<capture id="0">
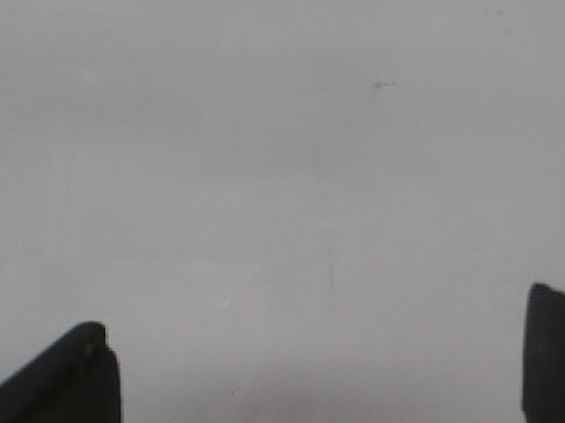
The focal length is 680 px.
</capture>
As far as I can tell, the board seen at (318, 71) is 11.0 inches from the camera.
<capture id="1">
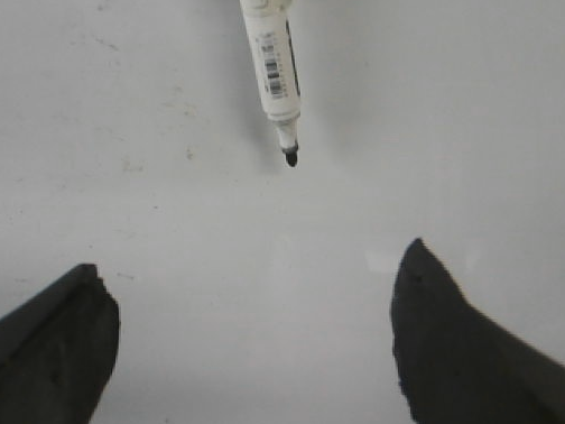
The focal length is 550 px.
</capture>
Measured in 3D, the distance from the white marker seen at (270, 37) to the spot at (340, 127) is 2.4 inches.
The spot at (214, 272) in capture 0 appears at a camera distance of 12.9 inches.
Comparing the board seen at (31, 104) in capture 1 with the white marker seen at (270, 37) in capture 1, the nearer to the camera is the white marker.
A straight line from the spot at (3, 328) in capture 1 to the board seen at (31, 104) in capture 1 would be 5.9 inches long.
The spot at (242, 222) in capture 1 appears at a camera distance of 9.9 inches.
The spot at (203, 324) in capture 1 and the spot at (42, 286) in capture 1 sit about 3.1 inches from each other.
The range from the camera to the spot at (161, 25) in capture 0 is 10.9 inches.
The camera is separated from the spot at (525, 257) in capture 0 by 12.3 inches.
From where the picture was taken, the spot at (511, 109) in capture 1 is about 9.2 inches away.
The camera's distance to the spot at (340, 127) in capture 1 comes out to 9.1 inches.
